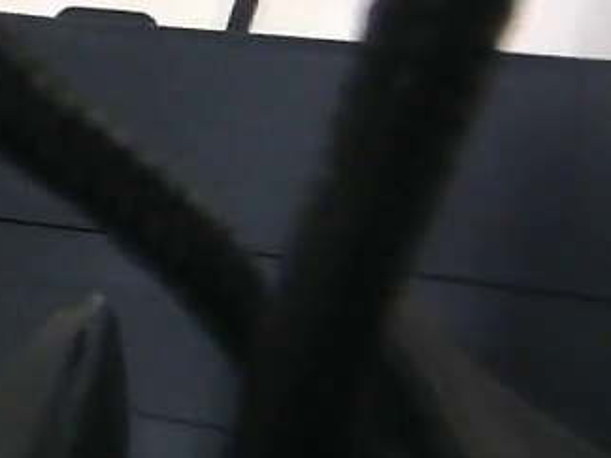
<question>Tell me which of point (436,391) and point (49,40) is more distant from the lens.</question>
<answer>point (49,40)</answer>
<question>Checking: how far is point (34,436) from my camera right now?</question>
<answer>8.2 centimetres</answer>
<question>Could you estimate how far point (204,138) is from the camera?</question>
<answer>21.6 centimetres</answer>
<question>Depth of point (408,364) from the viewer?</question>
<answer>9.6 centimetres</answer>
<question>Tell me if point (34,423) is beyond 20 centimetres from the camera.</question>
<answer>no</answer>
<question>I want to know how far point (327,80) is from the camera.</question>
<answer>22.0 centimetres</answer>
